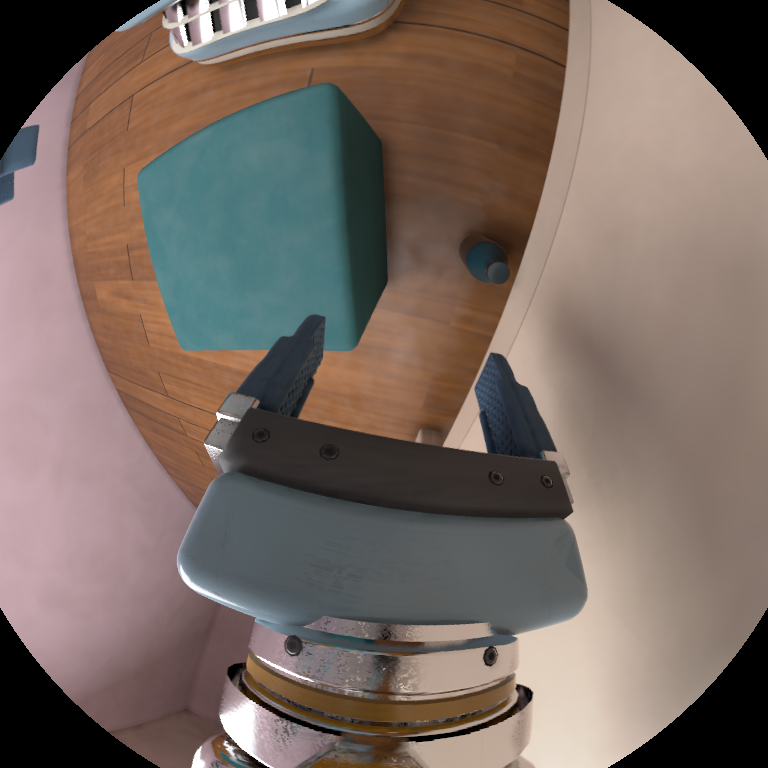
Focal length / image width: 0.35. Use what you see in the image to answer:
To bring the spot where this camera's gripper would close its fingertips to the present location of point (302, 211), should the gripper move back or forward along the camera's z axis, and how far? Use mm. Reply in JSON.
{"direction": "forward", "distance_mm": 55}

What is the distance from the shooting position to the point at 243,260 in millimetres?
242

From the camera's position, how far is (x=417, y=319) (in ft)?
1.82

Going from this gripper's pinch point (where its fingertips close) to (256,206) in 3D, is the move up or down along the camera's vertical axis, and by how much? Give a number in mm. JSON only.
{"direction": "up", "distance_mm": 159}

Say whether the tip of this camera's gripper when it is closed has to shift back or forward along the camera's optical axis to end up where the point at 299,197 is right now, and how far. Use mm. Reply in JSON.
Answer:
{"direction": "forward", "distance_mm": 46}

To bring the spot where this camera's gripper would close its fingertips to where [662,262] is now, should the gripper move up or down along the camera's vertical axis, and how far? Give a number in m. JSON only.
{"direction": "up", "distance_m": 0.039}

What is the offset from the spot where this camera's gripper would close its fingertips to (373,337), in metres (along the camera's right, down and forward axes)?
(-0.036, -0.088, 0.446)

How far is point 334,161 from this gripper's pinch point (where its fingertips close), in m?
0.19

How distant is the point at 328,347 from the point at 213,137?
285 mm

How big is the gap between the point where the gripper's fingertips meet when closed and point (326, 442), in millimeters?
98

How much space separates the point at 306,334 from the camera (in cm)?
12.2

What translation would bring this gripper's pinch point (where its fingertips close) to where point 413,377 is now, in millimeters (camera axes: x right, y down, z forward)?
(59, 2, 497)

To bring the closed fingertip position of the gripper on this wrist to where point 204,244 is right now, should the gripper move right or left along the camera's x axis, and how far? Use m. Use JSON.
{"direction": "left", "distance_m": 0.219}

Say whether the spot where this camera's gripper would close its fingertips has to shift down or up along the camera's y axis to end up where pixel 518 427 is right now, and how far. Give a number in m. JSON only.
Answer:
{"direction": "down", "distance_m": 0.035}

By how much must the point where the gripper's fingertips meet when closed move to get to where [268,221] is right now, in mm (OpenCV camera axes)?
(-127, -143, 62)

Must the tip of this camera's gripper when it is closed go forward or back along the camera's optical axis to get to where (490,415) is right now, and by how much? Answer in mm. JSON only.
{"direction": "back", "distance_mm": 23}

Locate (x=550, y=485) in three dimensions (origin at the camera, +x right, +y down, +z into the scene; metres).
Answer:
(0.047, 0.029, 0.062)

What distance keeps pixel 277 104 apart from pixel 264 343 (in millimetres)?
274

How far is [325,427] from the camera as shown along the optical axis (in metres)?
0.07

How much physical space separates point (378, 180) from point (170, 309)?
0.37 metres
